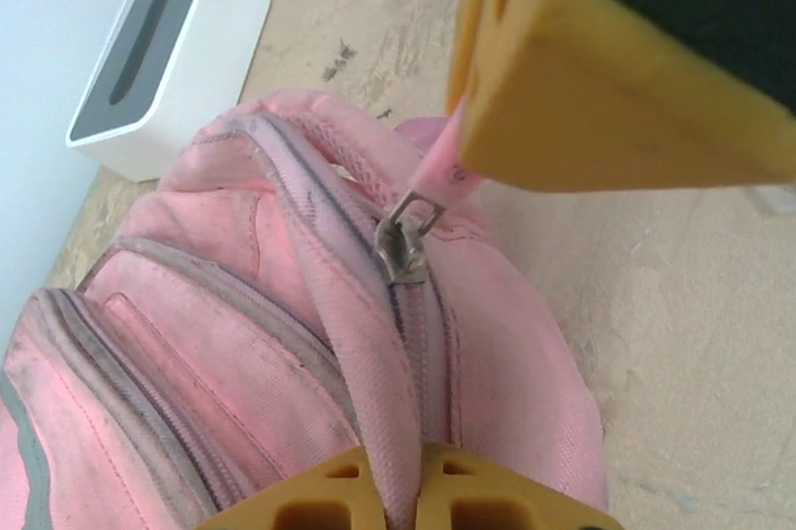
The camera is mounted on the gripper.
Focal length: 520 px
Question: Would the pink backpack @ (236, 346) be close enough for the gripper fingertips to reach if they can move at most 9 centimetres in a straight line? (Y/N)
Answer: Y.

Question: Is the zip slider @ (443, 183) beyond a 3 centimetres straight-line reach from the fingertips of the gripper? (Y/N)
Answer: Y.

